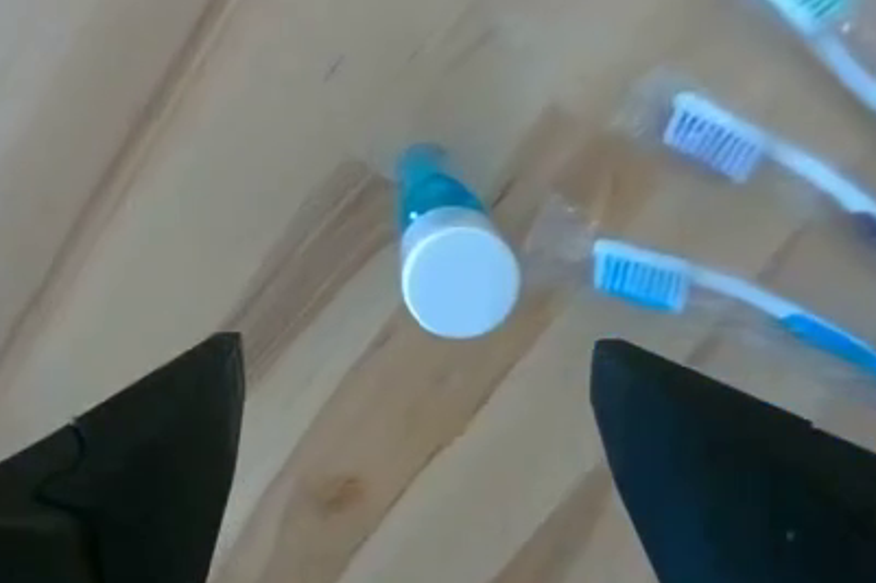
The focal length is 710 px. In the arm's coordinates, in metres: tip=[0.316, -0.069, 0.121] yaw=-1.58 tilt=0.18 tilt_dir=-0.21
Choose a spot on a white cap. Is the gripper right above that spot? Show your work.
White cap: at (459, 274)
Going straight down, the gripper lands at: (404, 321)
Offset right in the picture ≈ 0.010 m
Offset up in the picture ≈ 0.009 m
Picture right, in the arm's axes = (cos(yaw), sin(yaw)) = (cos(-1.58), sin(-1.58)) = (-0.009, -1.000)
Picture up, in the arm's axes = (-sin(yaw), cos(yaw)) = (1.000, -0.009)
Move = offset right * picture right + offset up * picture up = 0.010 * (-0.009, -1.000) + 0.009 * (1.000, -0.009) = (0.009, -0.010) m
Target = tip + move = (0.316, -0.069) + (0.009, -0.010) = (0.325, -0.079) m
Length of the move = sqrt(0.009^2 + (-0.010)^2) = 0.013 m
Lined up (within 0.02 m)? 0.013 < 0.02, so yes
